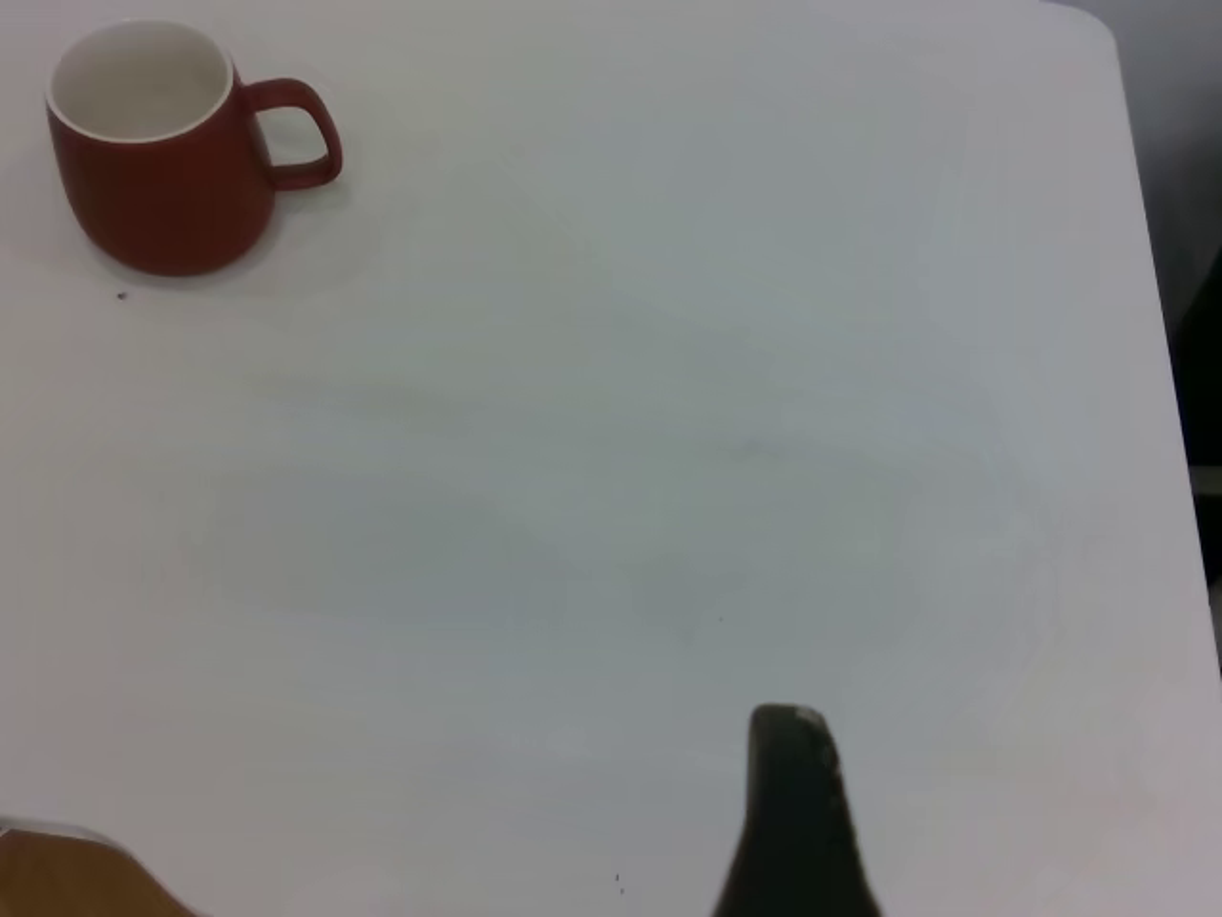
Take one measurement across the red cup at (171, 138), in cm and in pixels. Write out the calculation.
Real size ≈ 10.2 cm
Opposite edges: (76, 219), (241, 80)
Size in pixels = √((241 − 76)² + (219 − 80)²) = 216 px
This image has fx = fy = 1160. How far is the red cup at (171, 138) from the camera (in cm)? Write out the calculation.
Depth = focal length × real size / size in pixels = 1160 × 10.2 / 216 = 54.8 cm
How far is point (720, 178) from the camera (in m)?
0.628
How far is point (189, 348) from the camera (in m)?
0.550
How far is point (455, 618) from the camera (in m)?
0.491
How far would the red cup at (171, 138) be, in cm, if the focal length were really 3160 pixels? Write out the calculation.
Depth = focal length × real size / size in pixels = 3160 × 10.2 / 216 = 149.2 cm
